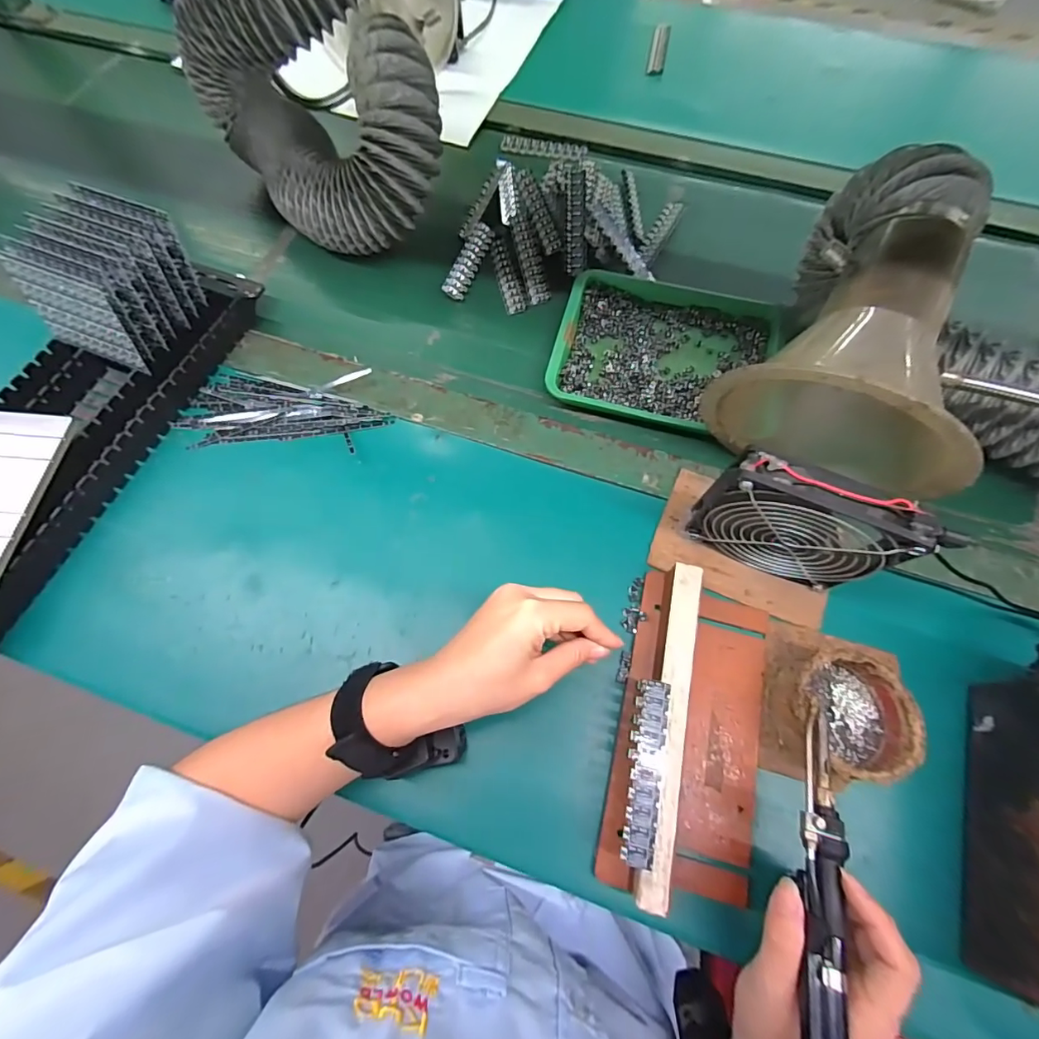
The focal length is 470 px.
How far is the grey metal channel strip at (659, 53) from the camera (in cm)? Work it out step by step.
Edges: (663, 23), (653, 76)
Real size ≈ 7.6 cm
Size in the image = √((663 - 653)² + (76 - 23)²) = 54 px
Distance = focal length × real size / size in the image = 470 × 7.6 / 54 = 66.1 cm
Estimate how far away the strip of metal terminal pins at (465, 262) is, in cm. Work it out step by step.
Edges: (487, 225), (450, 299)
Real size ≈ 9.2 cm
Size in the image = √((487 - 450)² + (299 - 225)²) = 83 px
Distance = focal length × real size / size in the image = 470 × 9.2 / 83 = 52.1 cm
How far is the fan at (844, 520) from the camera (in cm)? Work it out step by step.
Edges: (729, 467), (967, 546)
Real size ≈ 18.1 cm
Size in the image = √((967 - 729)² + (546 - 467)²) = 251 px
Distance = focal length × real size / size in the image = 470 × 18.1 / 251 = 33.9 cm
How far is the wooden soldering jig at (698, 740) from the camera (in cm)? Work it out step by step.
Edges: (691, 566), (665, 915)
Real size ≈ 24.8 cm
Size in the image = √((691 - 665)² + (915 - 566)²) = 350 px
Distance = focal length × real size / size in the image = 470 × 24.8 / 350 = 33.3 cm
